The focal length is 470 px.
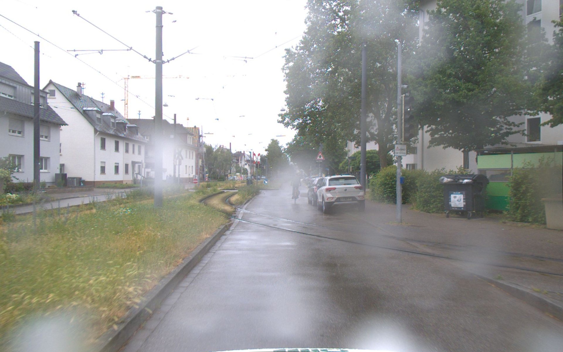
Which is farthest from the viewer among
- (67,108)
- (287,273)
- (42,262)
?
(67,108)

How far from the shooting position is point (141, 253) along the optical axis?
6.51 m

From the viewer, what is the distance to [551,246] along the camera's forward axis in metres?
9.86

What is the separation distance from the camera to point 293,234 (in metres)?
12.3

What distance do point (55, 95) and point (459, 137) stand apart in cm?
4796

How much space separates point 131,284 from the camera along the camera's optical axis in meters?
5.59

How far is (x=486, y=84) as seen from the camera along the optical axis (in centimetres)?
1887

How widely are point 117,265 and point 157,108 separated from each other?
11344 millimetres

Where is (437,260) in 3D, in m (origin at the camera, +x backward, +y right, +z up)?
(-8.45, 2.71, -1.49)

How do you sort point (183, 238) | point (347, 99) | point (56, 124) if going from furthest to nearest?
point (56, 124), point (347, 99), point (183, 238)

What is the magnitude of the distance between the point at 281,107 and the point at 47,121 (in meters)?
22.6

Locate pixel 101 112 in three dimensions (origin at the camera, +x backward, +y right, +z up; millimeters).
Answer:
(-56871, -22204, 6957)

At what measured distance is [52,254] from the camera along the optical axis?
729 centimetres

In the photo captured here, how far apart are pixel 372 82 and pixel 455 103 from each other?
18.5 metres

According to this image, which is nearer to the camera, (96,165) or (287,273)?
(287,273)

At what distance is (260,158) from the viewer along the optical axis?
56128 mm

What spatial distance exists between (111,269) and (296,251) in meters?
4.28

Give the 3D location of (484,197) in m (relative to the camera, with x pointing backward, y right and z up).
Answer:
(-15.94, 6.68, -0.78)

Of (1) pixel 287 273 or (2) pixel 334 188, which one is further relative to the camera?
(2) pixel 334 188

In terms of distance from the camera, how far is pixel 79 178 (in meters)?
53.4

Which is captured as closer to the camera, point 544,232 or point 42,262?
point 42,262

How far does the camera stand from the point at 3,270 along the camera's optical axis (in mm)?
6002

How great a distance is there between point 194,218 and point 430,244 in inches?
252
